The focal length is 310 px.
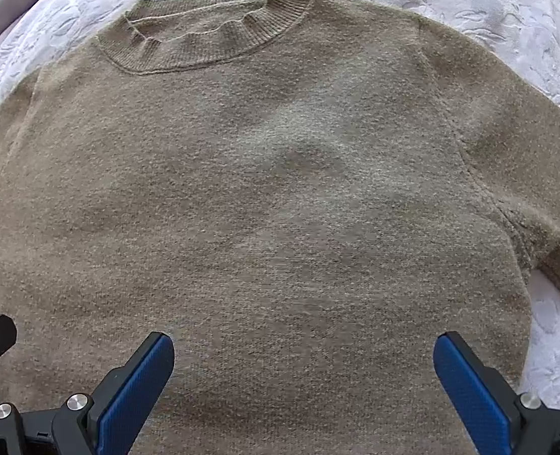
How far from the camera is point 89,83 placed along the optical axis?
18.9 centimetres

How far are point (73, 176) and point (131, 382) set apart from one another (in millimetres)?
150

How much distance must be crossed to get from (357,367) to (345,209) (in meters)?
0.080

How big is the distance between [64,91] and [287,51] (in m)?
0.175

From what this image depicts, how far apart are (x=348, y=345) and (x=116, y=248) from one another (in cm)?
13.2

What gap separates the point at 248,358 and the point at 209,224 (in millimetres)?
69

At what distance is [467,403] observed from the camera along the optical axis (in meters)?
0.070

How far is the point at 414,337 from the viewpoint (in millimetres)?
138

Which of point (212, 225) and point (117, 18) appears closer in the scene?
point (212, 225)

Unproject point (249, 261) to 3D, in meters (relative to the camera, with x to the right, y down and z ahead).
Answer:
(-0.015, 0.016, 0.150)

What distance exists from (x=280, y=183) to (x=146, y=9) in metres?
0.220

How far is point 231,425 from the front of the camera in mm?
128

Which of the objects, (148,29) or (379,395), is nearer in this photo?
(379,395)

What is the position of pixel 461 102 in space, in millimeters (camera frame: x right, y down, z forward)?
(125, -90, 179)

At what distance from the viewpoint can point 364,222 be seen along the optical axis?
0.155 m

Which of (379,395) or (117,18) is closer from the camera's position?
(379,395)

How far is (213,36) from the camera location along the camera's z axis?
0.193m

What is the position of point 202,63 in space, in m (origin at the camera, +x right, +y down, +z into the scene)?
(-0.055, -0.112, 0.187)

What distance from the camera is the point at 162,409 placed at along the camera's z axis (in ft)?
0.420

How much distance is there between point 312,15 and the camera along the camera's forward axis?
0.207 meters

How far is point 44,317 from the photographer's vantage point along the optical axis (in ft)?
0.459
